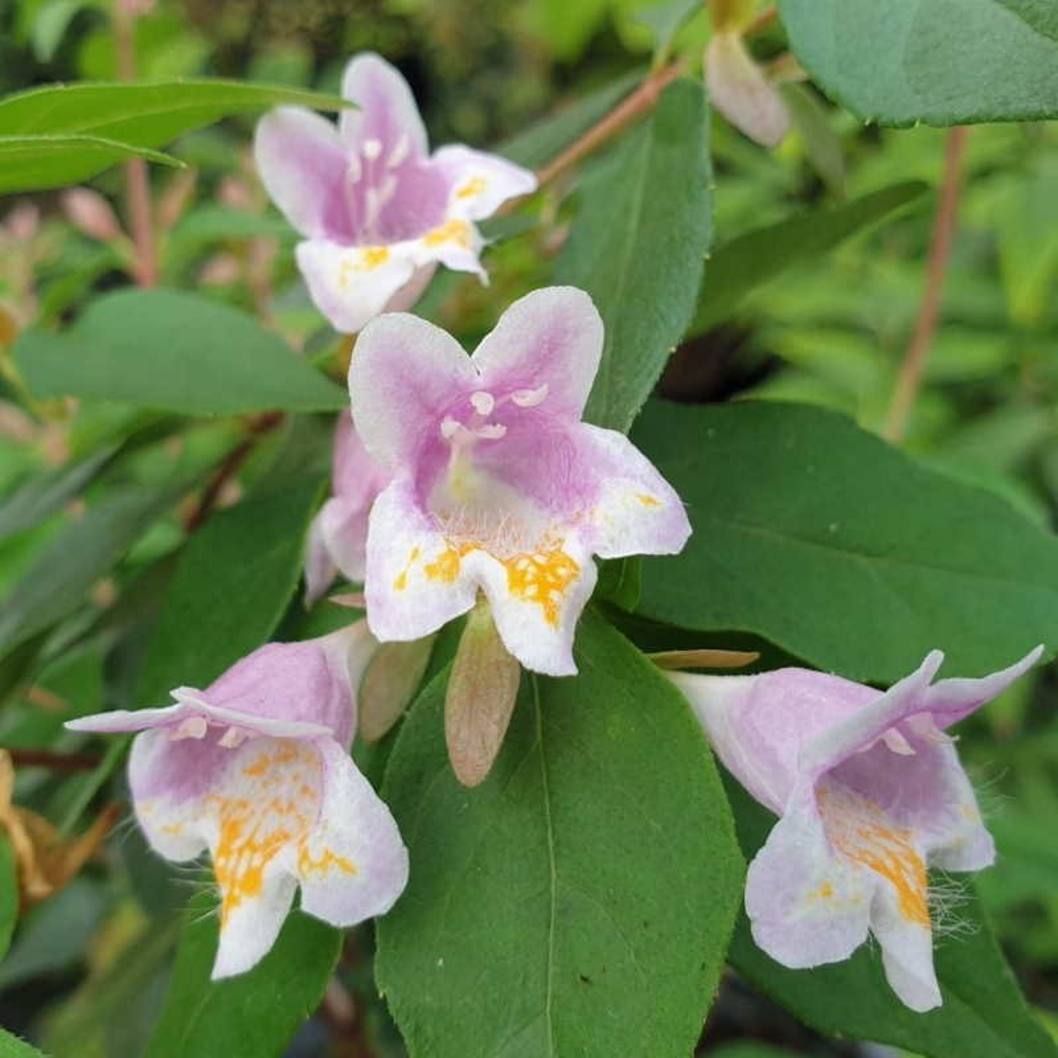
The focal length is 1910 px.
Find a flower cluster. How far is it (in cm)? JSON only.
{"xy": [520, 564], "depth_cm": 13.1}
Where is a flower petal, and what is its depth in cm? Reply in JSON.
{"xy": [351, 848], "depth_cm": 13.0}
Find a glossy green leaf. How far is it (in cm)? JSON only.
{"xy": [643, 247], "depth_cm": 15.5}
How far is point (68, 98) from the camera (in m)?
0.144
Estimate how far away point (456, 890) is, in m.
0.135
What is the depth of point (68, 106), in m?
0.145
